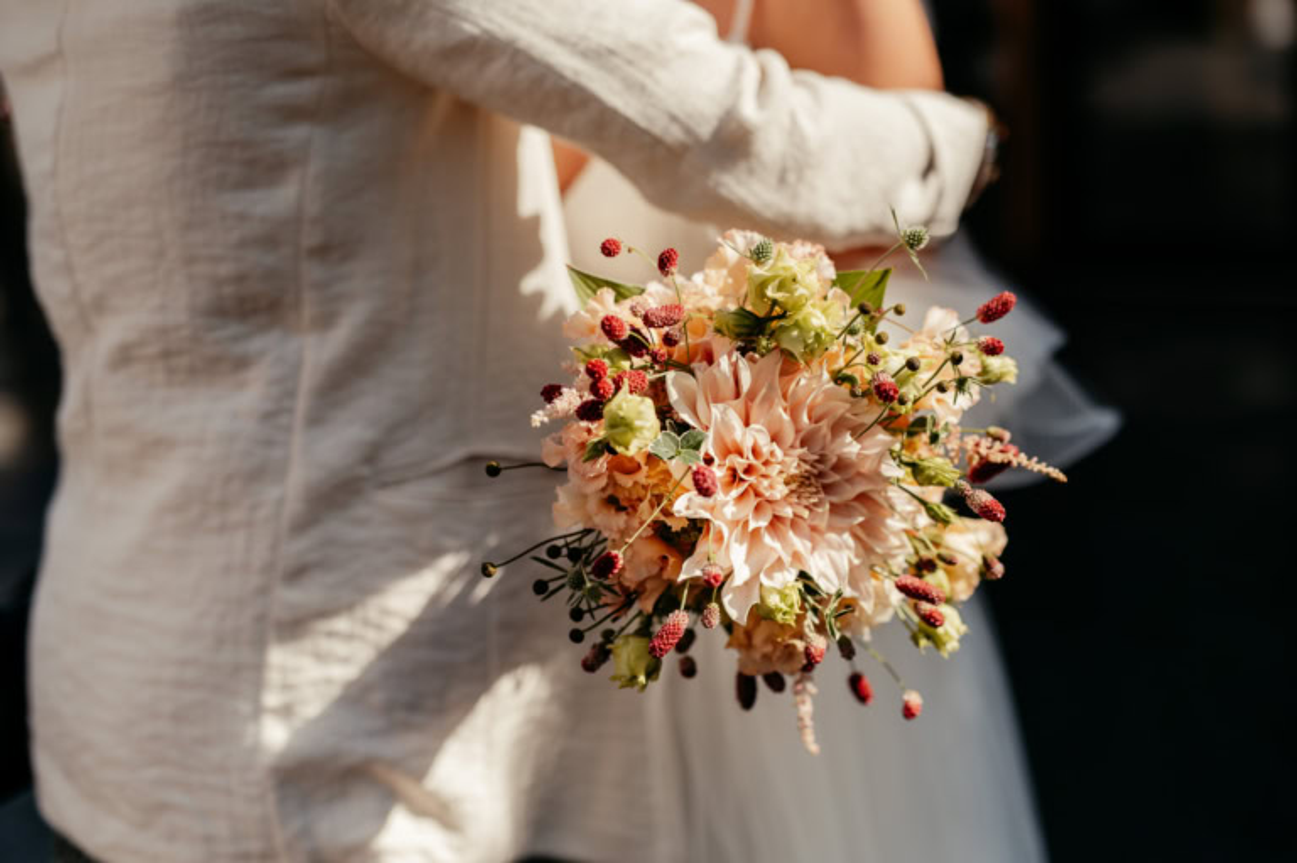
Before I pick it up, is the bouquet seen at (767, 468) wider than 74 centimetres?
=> No
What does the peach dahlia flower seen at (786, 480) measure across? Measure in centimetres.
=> 18.5 centimetres
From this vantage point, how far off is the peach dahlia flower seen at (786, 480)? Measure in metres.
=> Its depth is about 1.117 metres.
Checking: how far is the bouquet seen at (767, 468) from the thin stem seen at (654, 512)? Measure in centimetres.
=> I'd say 7.6 centimetres.
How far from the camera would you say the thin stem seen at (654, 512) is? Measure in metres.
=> That's 1.096 metres.
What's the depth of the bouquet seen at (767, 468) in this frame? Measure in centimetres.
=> Around 110.3 centimetres.
